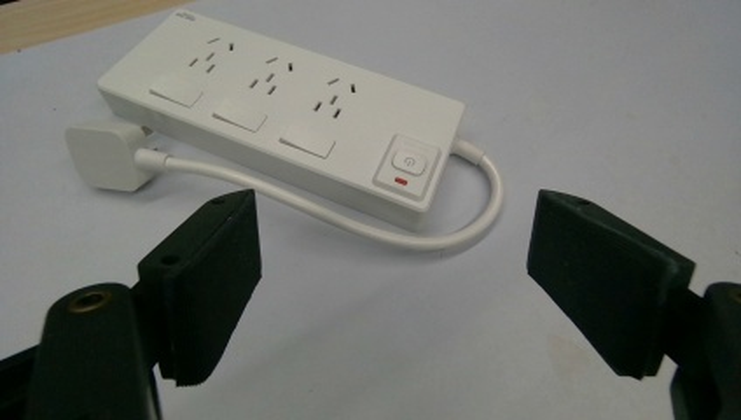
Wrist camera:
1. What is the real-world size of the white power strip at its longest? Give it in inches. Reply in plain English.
Measured end to end, the white power strip is approximately 8.4 inches.
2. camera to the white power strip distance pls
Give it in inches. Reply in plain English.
The white power strip appears at a camera distance of 8.8 inches.
